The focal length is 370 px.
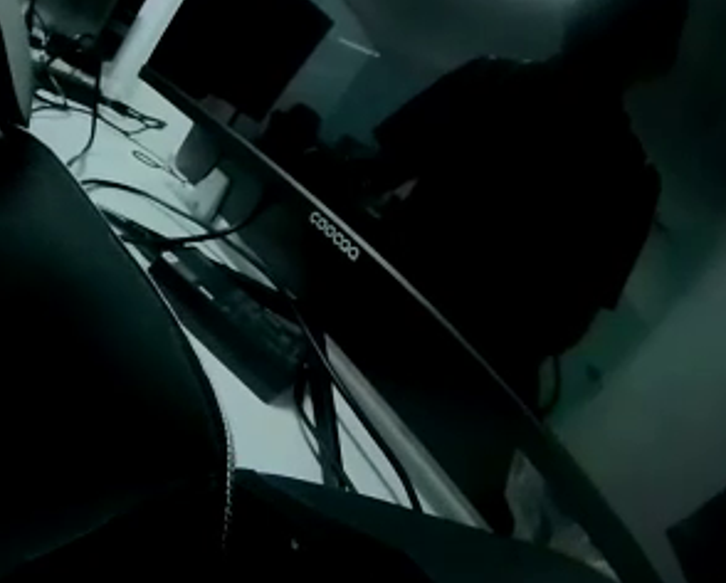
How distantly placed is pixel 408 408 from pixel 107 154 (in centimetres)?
42.9

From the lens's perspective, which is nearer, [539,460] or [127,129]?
[539,460]

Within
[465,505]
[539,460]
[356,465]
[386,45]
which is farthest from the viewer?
[465,505]

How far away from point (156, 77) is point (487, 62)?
12.08 inches

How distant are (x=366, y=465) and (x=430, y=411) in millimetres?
79

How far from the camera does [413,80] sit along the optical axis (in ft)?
0.74

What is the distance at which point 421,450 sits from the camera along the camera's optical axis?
0.32 metres

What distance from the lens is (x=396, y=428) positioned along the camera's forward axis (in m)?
0.32

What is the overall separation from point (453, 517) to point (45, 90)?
2.257 ft

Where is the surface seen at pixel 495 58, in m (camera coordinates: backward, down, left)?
(-0.207, -0.132, -0.084)

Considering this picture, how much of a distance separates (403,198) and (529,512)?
237 mm

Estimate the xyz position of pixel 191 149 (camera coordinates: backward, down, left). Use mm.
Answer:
(-419, -184, 206)

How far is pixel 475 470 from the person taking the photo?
0.31m

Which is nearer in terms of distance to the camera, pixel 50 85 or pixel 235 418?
pixel 235 418

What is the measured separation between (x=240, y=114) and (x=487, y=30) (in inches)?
7.27

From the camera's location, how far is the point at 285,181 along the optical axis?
0.25 metres

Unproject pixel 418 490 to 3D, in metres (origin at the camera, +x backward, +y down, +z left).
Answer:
(-0.292, 0.156, -0.051)

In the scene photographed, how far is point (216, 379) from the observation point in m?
0.22

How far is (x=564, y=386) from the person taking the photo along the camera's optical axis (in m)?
0.20

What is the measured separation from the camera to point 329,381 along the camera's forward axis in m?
0.27

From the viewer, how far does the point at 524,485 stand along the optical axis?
26.8 centimetres

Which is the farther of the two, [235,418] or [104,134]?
[104,134]

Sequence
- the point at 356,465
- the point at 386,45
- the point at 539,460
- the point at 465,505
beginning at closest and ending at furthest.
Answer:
1. the point at 539,460
2. the point at 386,45
3. the point at 356,465
4. the point at 465,505
